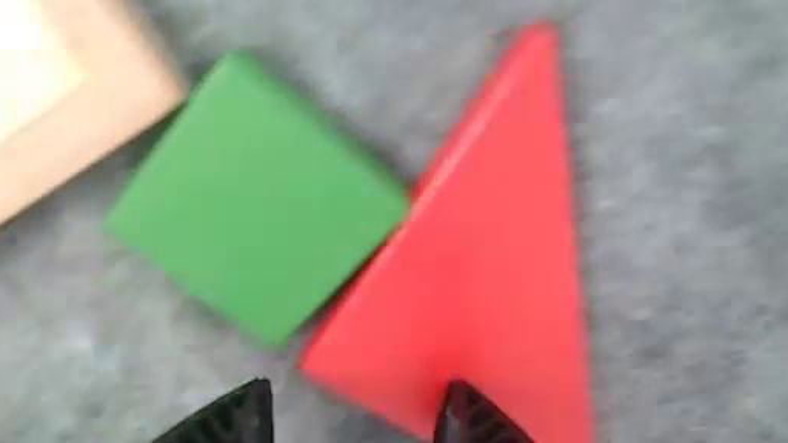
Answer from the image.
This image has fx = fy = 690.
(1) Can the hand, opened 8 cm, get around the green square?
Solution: yes
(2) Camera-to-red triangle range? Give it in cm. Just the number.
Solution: 11.6
